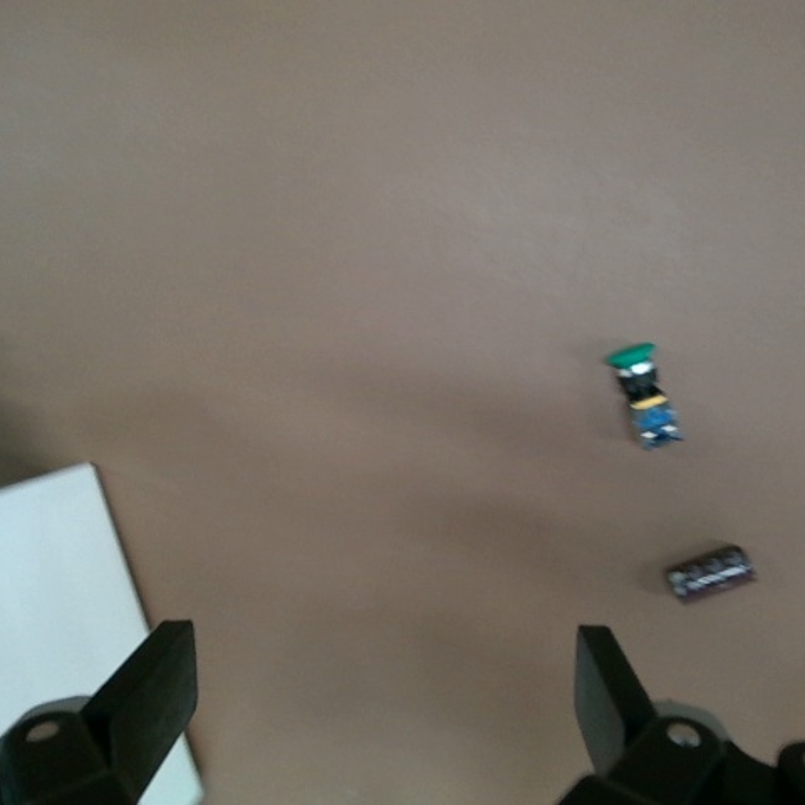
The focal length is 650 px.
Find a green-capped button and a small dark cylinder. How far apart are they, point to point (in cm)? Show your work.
Green-capped button: at (639, 394), depth: about 50.3 cm
Small dark cylinder: at (711, 572), depth: about 51.6 cm
Difference in the image plane: about 15.5 cm
Depth difference = 51.6 - 50.3 = 1.3 cm
Straight-line distance = sqrt(difference in the image plane^2 + depth difference^2) = sqrt(15.5^2 + 1.3^2) = 15.6 cm
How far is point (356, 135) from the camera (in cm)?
53.4
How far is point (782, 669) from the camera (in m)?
0.543
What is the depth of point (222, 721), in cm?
64.4
